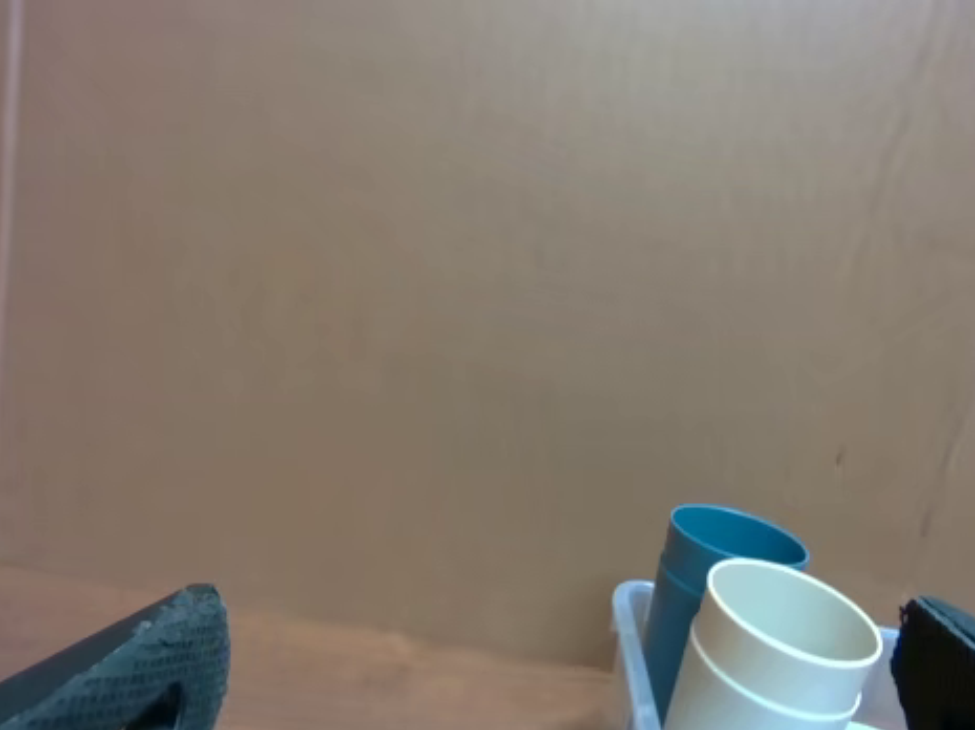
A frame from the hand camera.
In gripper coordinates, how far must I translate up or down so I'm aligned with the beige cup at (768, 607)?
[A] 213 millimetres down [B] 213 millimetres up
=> A
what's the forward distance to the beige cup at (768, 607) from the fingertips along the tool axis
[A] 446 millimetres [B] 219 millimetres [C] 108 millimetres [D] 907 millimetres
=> B
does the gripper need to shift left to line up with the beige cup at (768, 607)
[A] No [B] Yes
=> A
